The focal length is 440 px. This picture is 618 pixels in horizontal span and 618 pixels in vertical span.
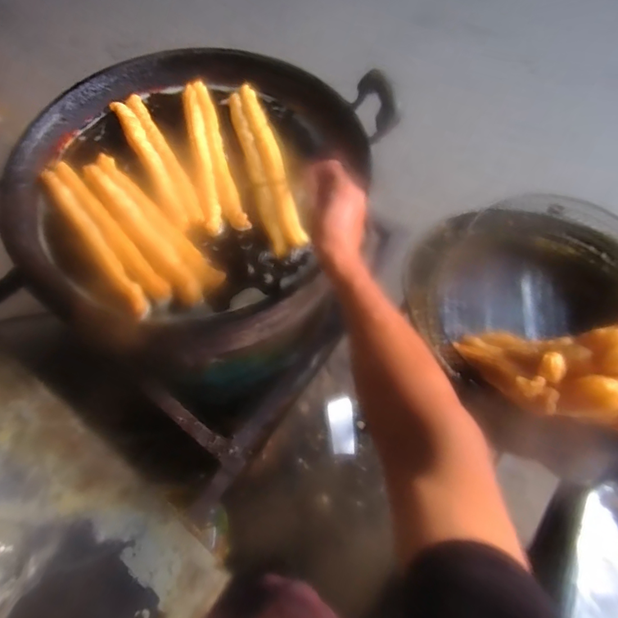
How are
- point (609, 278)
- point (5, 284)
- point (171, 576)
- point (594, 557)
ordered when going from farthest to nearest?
point (5, 284)
point (609, 278)
point (594, 557)
point (171, 576)

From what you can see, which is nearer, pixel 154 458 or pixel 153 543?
pixel 153 543

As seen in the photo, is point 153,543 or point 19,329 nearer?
point 153,543

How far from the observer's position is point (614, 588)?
2.061 feet

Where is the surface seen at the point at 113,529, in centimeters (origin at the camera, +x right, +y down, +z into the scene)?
(-25.3, 28.0, 56.3)

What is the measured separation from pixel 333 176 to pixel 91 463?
506 mm

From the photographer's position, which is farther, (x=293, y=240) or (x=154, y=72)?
(x=154, y=72)

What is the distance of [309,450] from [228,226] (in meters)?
0.964

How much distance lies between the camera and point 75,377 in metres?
1.166

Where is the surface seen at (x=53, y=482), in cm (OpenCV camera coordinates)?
(-35.0, 23.4, 58.4)

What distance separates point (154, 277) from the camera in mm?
668

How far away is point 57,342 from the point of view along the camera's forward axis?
1101 mm

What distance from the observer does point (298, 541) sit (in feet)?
4.528

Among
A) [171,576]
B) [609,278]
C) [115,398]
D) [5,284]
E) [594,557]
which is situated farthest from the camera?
[115,398]

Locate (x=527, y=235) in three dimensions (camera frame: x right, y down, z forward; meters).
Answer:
(0.425, -0.151, 0.904)

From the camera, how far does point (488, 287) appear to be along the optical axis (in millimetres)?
926

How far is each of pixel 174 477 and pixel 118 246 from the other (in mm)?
868

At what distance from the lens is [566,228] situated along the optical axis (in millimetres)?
874

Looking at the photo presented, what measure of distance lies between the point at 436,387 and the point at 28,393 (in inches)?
23.33

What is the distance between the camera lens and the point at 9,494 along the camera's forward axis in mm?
571

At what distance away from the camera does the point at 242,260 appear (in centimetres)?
69.9

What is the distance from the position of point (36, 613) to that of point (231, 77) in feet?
3.174

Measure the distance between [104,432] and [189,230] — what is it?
0.829 m
